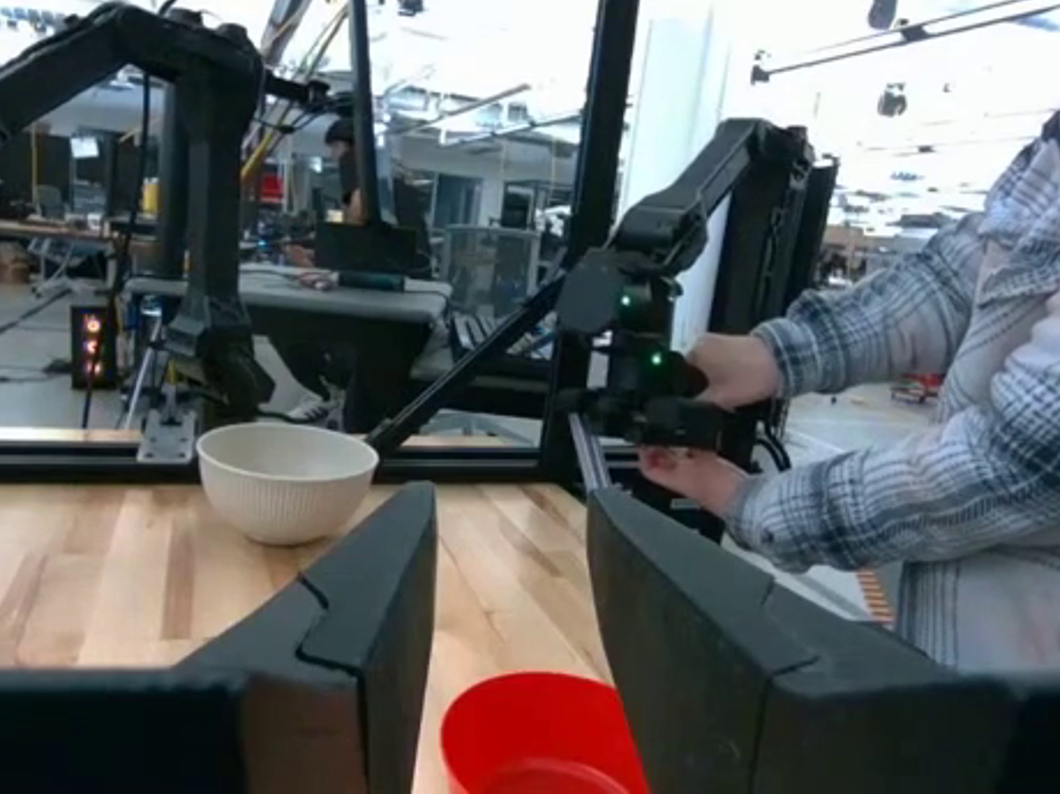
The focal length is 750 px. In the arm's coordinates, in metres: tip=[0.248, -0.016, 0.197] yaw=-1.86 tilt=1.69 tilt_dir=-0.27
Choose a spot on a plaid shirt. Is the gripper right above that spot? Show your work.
Plaid shirt: at (1017, 502)
Going straight down, the gripper lands: below the image
Offset right in the image ≈ 0.322 m
Offset up in the image ≈ 0.294 m
Image right, in the arm's axes = (cos(yaw), sin(yaw)) = (cos(-1.86), sin(-1.86)) = (-0.285, -0.958)
Image up, in the arm's axes = (-sin(yaw), cos(yaw)) = (0.958, -0.285)
Move = offset right * image right + offset up * image up = 0.322 * (-0.285, -0.958) + 0.294 * (0.958, -0.285) = (0.190, -0.392) m
Target = tip + move = (0.248, -0.016) + (0.190, -0.392) = (0.438, -0.408) m
Distance to move = sqrt(0.190^2 + (-0.392)^2) = 0.436 m
Lined up (within 0.02 m)? 0.436 >= 0.02, so no
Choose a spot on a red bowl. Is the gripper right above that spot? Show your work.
Red bowl: at (534, 735)
Going straight down, the gripper lands: below the image
Offset right in the image ≈ 0.061 m
Offset up in the image ≈ 0.231 m
Image right, in the arm's axes = (cos(yaw), sin(yaw)) = (cos(-1.86), sin(-1.86)) = (-0.285, -0.958)
Image up, in the arm's axes = (-sin(yaw), cos(yaw)) = (0.958, -0.285)
Move = offset right * image right + offset up * image up = 0.061 * (-0.285, -0.958) + 0.231 * (0.958, -0.285) = (0.204, -0.124) m
Target = tip + move = (0.248, -0.016) + (0.204, -0.124) = (0.452, -0.140) m
Distance to move = sqrt(0.204^2 + (-0.124)^2) = 0.239 m
Lined up (within 0.02 m)? 0.239 >= 0.02, so no
